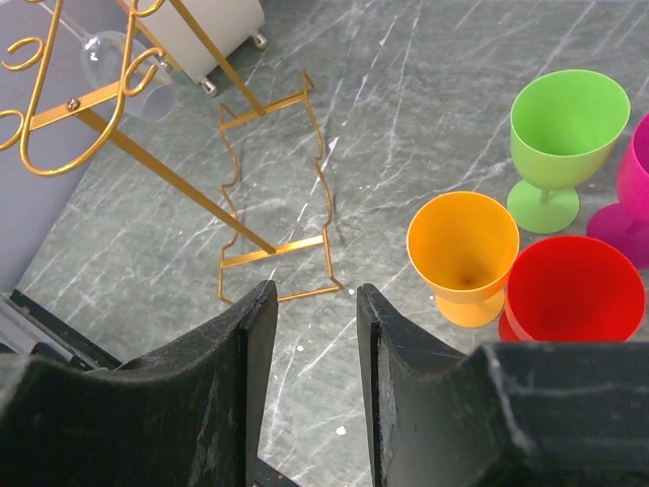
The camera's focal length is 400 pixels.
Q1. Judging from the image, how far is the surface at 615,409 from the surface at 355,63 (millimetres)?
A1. 672

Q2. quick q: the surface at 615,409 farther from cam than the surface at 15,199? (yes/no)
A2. no

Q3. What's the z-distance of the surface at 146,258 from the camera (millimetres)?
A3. 642

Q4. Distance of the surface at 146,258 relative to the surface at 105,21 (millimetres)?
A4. 496

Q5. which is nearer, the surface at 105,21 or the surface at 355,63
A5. surface at 355,63

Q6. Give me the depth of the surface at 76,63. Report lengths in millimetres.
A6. 749

